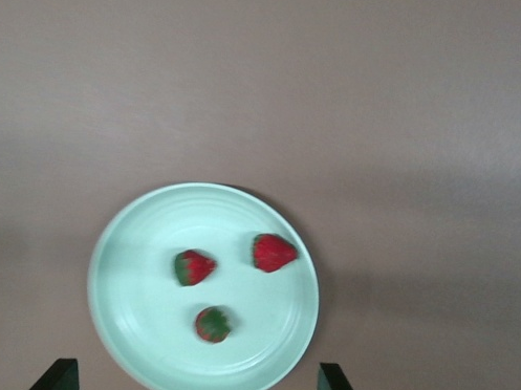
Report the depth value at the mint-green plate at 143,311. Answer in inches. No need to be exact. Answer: 15
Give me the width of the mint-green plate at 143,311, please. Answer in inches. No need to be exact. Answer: 8
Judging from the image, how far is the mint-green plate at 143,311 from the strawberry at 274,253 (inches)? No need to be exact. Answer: 6
